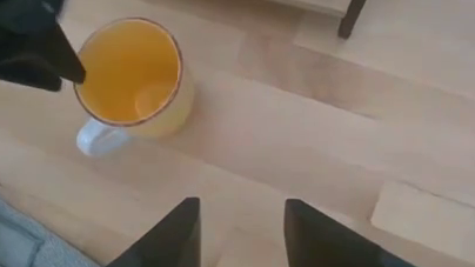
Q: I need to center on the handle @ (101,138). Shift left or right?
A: left
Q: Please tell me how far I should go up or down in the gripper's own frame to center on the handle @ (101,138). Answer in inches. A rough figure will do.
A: down 2
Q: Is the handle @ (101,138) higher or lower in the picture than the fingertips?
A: higher
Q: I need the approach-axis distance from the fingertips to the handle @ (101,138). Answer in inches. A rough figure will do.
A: 8
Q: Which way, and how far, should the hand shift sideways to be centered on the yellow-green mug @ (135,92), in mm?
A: left 90
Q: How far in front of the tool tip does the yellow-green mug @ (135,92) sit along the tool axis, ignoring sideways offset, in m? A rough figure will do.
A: 0.29
